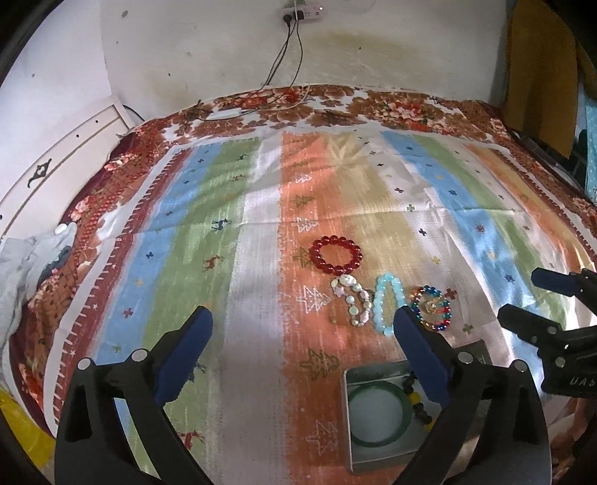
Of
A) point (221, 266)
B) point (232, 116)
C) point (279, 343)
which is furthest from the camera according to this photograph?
point (232, 116)

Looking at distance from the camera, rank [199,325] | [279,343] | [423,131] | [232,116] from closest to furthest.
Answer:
[199,325]
[279,343]
[423,131]
[232,116]

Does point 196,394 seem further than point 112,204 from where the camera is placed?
No

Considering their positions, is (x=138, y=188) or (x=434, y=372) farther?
(x=138, y=188)

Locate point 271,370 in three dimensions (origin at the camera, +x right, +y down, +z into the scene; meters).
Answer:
(-0.032, 0.128, 0.212)

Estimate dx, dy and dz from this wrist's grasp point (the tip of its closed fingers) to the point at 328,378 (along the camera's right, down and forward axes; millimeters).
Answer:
(27, 102, 77)

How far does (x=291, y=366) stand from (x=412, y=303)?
16.5 cm

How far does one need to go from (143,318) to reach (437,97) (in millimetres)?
1359

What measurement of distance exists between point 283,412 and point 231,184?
0.424 meters

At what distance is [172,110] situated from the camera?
84.4 centimetres

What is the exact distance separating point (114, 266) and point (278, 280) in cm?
32.1

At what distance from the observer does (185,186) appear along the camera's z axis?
18.65 inches

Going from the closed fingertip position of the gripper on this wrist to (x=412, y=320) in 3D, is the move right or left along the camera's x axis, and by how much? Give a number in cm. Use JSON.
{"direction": "right", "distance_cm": 5.0}

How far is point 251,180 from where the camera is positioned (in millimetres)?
465

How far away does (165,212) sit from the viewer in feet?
1.352

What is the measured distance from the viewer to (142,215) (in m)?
0.413

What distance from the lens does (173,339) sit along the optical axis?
77 mm

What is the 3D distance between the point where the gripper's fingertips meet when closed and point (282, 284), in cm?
16.2

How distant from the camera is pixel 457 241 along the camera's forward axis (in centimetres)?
32.3

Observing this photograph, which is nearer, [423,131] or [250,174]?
[250,174]

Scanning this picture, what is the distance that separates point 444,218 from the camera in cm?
35.9

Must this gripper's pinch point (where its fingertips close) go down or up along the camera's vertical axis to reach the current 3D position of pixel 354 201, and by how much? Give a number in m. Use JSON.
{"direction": "up", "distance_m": 0.115}

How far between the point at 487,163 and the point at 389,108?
444 mm

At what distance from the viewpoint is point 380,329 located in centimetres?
24.0

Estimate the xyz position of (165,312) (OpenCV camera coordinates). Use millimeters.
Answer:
(-184, 89, 260)

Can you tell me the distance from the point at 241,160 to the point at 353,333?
47.3 centimetres

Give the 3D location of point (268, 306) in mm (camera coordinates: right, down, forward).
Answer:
(-41, 73, 268)
